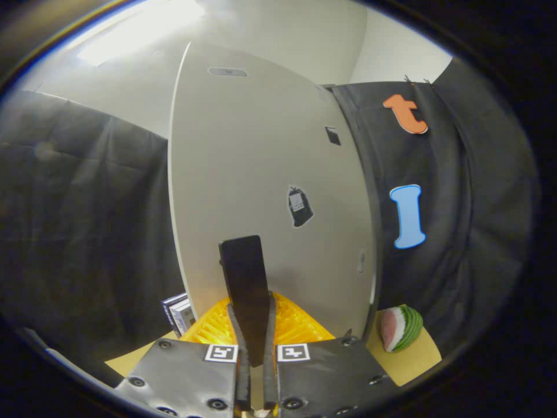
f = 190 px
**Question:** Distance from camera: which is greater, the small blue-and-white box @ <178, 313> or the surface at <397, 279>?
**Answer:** It's the surface at <397, 279>.

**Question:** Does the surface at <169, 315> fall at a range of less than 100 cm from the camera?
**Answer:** yes

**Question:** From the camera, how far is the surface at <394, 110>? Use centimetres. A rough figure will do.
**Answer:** I'd estimate 66 cm.

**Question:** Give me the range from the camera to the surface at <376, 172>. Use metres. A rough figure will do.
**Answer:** Looks like 0.73 m.

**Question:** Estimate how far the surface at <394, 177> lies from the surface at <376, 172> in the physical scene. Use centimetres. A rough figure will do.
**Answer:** Just about 9 cm.

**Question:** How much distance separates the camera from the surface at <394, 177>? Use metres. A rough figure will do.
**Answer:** Looks like 0.70 m.

